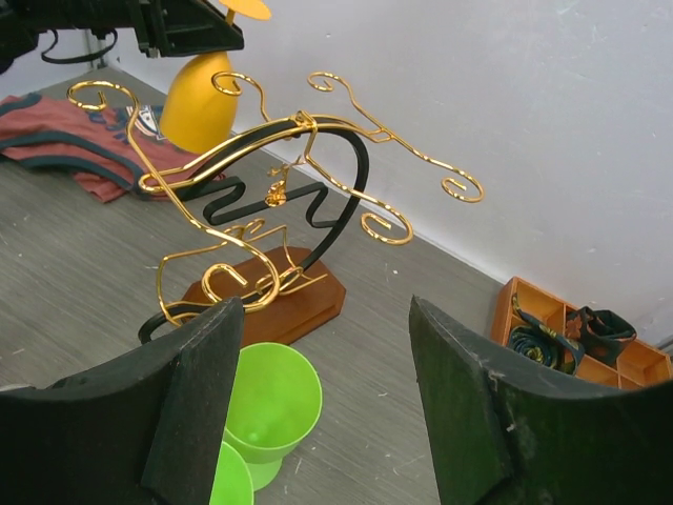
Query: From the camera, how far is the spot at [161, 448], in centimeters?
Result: 8.0 centimeters.
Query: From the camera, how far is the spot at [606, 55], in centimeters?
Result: 48.9 centimeters.
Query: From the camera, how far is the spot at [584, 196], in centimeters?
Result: 59.2 centimeters.
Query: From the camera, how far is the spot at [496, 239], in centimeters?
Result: 69.7 centimeters.
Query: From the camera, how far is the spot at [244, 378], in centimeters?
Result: 36.0 centimeters.
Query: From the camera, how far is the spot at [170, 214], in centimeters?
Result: 62.3 centimeters.
